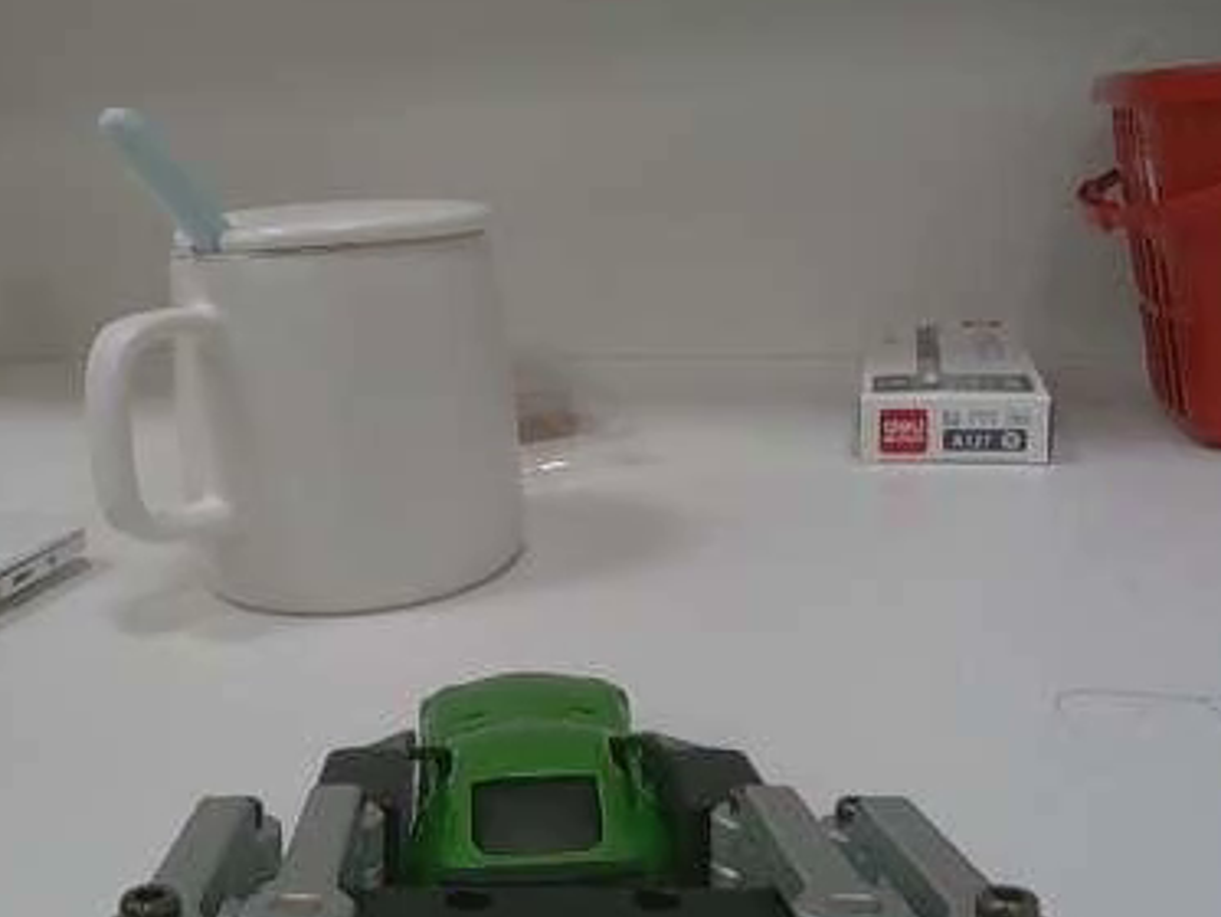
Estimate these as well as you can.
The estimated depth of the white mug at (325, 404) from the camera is 0.304 m.
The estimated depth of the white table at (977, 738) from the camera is 0.236 m.
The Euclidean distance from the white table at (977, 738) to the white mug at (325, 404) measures 0.159 m.
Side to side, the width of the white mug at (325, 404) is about 0.104 m.
